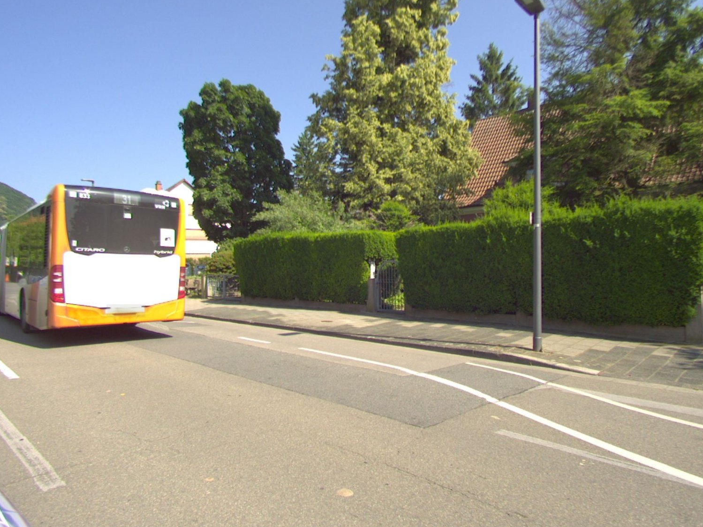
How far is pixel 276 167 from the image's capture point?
31.7 metres

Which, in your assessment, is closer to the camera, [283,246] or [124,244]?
[124,244]

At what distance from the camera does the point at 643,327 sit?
29.1 feet

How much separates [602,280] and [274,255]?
10.7m

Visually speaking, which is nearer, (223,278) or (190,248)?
(190,248)

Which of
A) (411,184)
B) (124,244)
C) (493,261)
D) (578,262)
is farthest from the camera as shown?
(411,184)

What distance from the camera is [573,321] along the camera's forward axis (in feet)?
32.2

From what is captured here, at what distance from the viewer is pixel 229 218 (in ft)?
90.9

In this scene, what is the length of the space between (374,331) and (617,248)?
5.10m

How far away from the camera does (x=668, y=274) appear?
835 centimetres

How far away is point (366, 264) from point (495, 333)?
510cm

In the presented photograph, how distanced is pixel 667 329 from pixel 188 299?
9276 millimetres

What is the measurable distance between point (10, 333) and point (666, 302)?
13870 mm

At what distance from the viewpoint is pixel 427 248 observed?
1202 centimetres

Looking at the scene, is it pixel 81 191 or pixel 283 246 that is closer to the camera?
pixel 81 191

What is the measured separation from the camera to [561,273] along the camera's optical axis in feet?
31.5

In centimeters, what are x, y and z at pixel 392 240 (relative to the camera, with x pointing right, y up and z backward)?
(124, 67, -1415)

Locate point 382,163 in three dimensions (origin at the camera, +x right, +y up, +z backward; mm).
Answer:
(1432, 4424, -21179)

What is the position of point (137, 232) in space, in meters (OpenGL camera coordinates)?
(-4.09, 0.57, -9.00)

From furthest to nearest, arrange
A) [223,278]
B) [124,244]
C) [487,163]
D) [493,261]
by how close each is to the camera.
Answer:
[487,163] → [223,278] → [493,261] → [124,244]

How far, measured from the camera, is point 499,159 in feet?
88.8

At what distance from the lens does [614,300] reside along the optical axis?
9007 millimetres

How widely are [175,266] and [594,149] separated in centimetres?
1402
